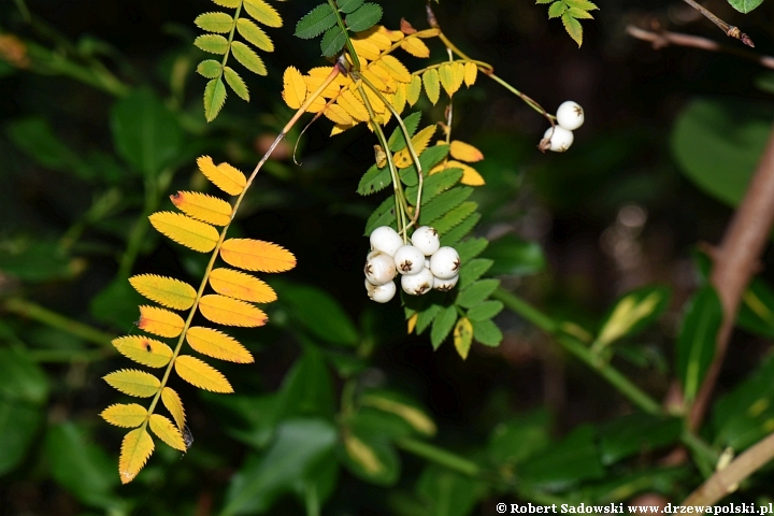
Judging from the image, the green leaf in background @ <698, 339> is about 5.5 centimeters long.
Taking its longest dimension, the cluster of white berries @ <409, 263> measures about 2.9 centimeters.
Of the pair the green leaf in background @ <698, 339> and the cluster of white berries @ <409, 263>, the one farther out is the green leaf in background.
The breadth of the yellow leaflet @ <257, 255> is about 0.9 centimeters.
